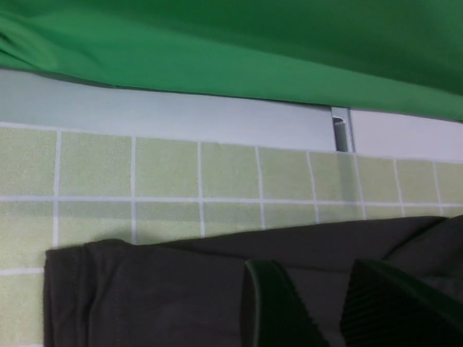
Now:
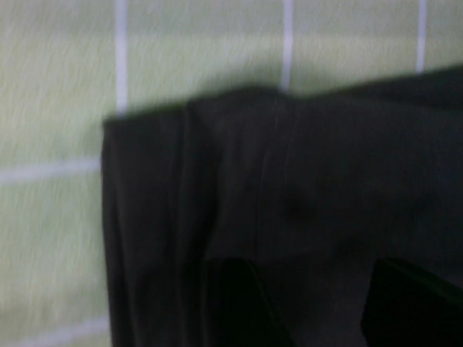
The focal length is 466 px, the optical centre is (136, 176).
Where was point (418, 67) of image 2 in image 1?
[202, 234]
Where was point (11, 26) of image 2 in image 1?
[9, 211]
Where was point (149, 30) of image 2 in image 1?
[68, 214]
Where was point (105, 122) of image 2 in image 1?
[47, 251]
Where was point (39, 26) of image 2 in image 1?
[20, 212]
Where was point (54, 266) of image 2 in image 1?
[14, 319]
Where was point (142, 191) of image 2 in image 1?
[59, 286]
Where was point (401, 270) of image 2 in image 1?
on the gripper
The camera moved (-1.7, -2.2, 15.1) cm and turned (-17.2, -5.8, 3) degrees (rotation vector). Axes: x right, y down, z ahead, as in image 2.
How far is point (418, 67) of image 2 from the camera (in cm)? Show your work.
Same point in image 1: (202, 234)
Lens distortion: small
Corrected for the turn = (202, 234) rotated by (17.2, 5.8, -3) degrees = (251, 88)
Parallax in x = 251 - 418 = -167 px
Pixels from centre = 251 - 136 = 115 px
Depth = (focal length · move right - pixels from centre · move ahead) / parallax = (466 · (-1.7) - 115 · 15.1) / (-167) = (-792.2 - 1736.5) / (-167) = -2528.7 / (-167) = 15.1 cm
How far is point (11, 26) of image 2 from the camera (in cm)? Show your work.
Same point in image 1: (9, 211)
Lens distortion: small
Corrected for the turn = (9, 211) rotated by (17.2, 5.8, -3) degrees = (55, 75)
Parallax in y = 75 - 26 = 49 px
Pixels from centre = 75 - 176 = -101 px
Depth = (focal length · move down - pixels from centre · move ahead) / parallax = (466 · (-2.2) - (-101) · 15.1) / 49 = (-1025.2 - (-1525.1)) / 49 = 499.9 / 49 = 10.2 cm
